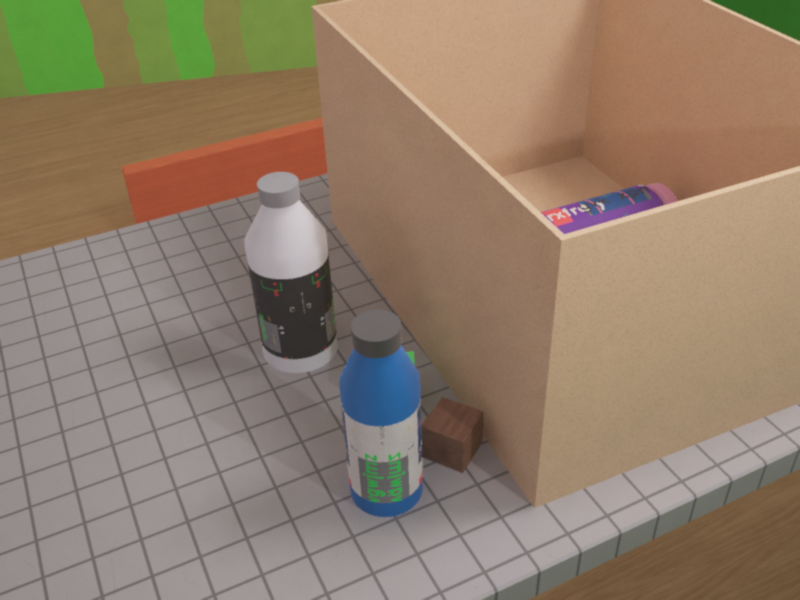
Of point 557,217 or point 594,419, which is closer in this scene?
point 594,419

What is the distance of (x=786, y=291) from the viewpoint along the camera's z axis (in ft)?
1.843

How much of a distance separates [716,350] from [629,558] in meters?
1.039

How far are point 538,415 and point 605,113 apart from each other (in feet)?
1.523

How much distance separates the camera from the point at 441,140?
560 mm

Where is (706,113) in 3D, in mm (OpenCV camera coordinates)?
(269, -164, 755)

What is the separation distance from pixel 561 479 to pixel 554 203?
0.380 metres

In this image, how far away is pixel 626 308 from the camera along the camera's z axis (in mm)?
504

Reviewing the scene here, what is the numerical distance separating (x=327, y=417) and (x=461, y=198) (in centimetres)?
21.0

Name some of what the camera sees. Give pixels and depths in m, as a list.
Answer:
- cube (452, 434): 0.596 m

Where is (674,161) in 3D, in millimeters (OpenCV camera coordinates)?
(260, -131, 813)

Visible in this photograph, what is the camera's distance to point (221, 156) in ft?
7.445

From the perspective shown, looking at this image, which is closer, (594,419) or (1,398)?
(594,419)

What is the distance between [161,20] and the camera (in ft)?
9.938

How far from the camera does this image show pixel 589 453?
1.886ft

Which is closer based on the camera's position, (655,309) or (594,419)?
(655,309)

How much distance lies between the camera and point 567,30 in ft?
2.813

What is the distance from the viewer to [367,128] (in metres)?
0.692
